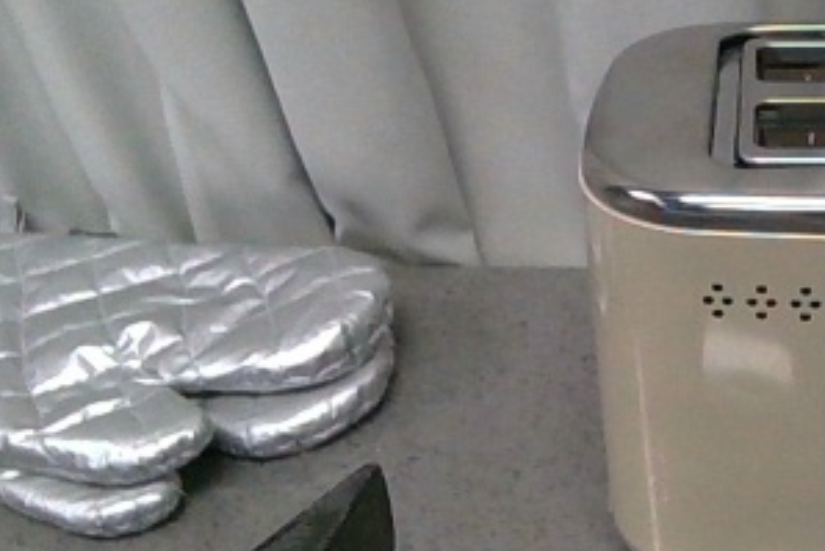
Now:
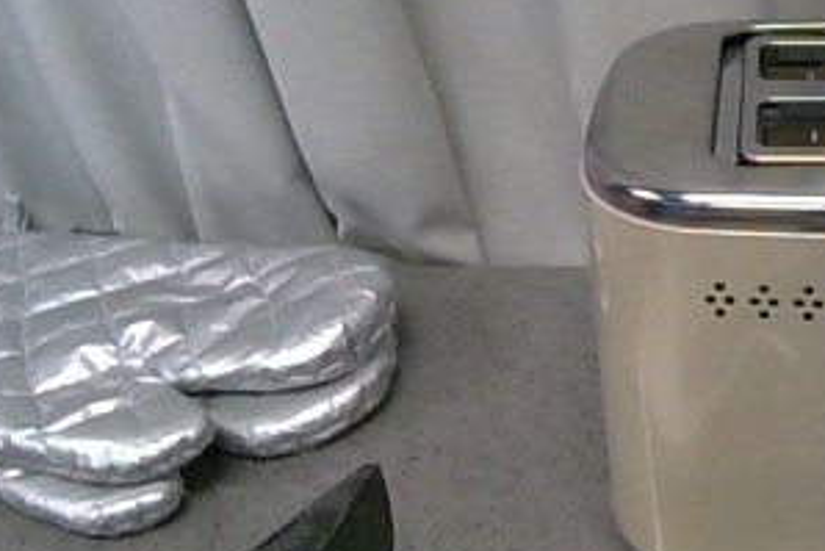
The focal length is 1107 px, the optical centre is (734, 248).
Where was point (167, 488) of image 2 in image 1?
[165, 489]
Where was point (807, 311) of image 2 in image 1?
[804, 312]
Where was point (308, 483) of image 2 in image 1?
[306, 484]
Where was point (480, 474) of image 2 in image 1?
[478, 475]
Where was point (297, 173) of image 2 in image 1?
[294, 174]
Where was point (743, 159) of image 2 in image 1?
[740, 160]
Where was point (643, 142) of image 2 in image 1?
[641, 144]
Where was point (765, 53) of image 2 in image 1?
[762, 55]
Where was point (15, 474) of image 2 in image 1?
[13, 475]
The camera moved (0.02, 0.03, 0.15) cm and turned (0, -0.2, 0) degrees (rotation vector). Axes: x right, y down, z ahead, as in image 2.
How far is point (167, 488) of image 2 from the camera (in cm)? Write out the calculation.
Same point in image 1: (165, 489)
Lens distortion: small
Without the rotation = (165, 489) rotated by (0, 0.2, 0) degrees = (170, 489)
Disparity in x = 170 - 167 = 3 px, too small to triangulate
Depth by eye ≈ 44.9 cm
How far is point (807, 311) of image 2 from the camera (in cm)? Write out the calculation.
Same point in image 1: (804, 312)
Lens distortion: small
Without the rotation = (804, 312) rotated by (0, 0.2, 0) degrees = (808, 312)
Disparity in x = 808 - 807 = 1 px, too small to triangulate
Depth by eye ≈ 33.3 cm
